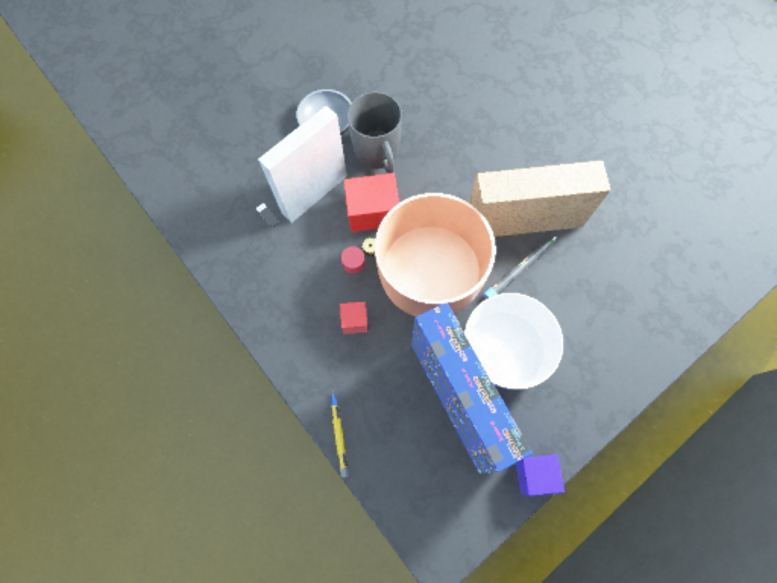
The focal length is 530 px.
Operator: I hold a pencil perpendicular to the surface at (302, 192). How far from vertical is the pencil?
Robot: 90°.
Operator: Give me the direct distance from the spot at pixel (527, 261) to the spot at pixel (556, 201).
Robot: 10 centimetres.
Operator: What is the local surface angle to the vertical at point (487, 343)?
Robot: 90°.
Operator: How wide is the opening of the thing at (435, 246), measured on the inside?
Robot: 15 centimetres.
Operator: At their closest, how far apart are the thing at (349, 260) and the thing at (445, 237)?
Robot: 2 centimetres.
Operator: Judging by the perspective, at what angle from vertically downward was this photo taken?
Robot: 19°.
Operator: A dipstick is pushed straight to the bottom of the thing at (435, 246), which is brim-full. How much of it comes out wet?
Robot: 9 centimetres.
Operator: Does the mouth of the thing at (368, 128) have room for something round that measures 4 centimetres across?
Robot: Yes.
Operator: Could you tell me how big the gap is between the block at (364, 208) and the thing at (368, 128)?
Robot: 1 centimetre.
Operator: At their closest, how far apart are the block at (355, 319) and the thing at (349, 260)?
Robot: 6 centimetres.
